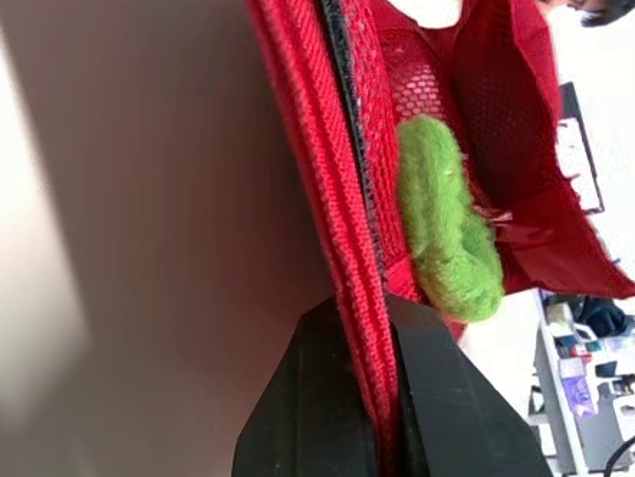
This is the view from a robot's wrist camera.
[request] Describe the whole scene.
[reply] A dark gripper at the bottom is holding the edge of a red mesh bag with a black zipper, and a fuzzy green item sits in the bag's opening. A blurry brownish-grey area fills the left side. On the right there is a bright white surface, with a cluttered area of assorted items in the lower corner.
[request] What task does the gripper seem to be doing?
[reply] It seems to be gripping the zippered edge of a red mesh bag, perhaps to open or close it.
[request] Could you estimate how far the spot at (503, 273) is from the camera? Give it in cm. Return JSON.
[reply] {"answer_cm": 18.2}
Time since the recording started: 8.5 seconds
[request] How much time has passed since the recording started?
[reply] 8.5 seconds
